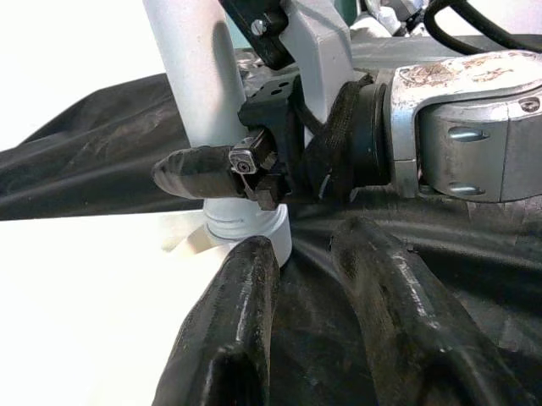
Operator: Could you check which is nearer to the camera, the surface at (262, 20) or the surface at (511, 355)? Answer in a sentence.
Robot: For the surface at (262, 20) versus the surface at (511, 355), closer to the camera is the surface at (262, 20).
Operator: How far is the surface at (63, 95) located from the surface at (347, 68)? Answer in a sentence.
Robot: The distance from the surface at (63, 95) to the surface at (347, 68) is 56.6 centimeters.
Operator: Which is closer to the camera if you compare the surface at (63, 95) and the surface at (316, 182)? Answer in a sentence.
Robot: In this photo, of the surface at (63, 95) and the surface at (316, 182), the one closer to the camera is the surface at (316, 182).
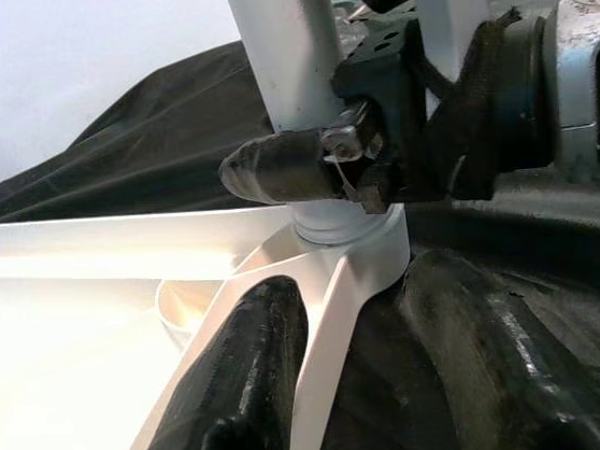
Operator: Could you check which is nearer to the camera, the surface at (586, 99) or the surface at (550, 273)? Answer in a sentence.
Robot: For the surface at (586, 99) versus the surface at (550, 273), closer to the camera is the surface at (586, 99).
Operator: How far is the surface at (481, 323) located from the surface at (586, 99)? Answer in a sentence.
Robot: The distance from the surface at (481, 323) to the surface at (586, 99) is 8.4 centimeters.
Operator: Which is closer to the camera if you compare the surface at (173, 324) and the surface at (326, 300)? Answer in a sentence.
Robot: In this photo, of the surface at (173, 324) and the surface at (326, 300), the one closer to the camera is the surface at (326, 300).
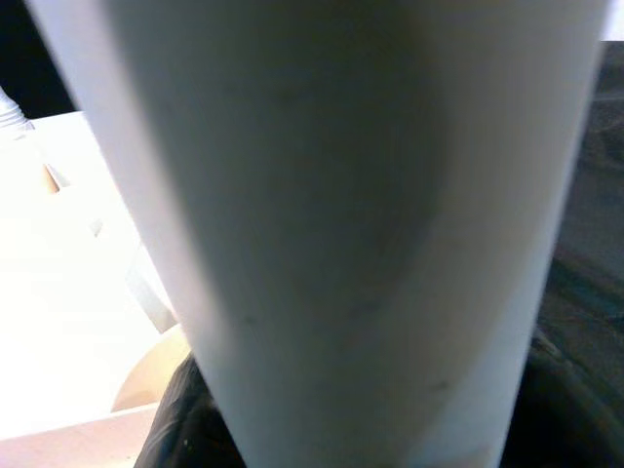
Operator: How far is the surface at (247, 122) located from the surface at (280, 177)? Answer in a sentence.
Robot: The distance from the surface at (247, 122) to the surface at (280, 177) is 0.7 centimeters.
